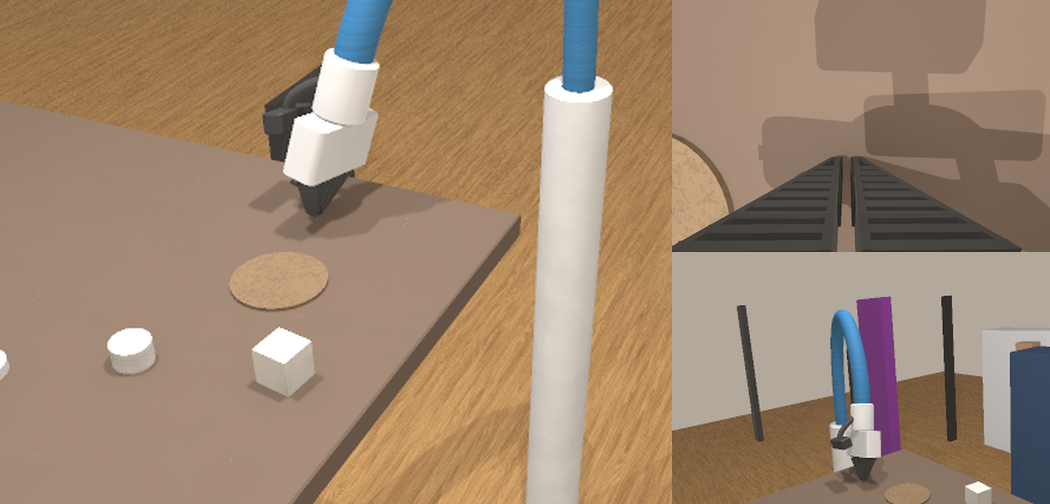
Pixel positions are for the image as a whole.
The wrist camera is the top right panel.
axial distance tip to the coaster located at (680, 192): 1.9cm
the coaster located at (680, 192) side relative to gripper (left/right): Left
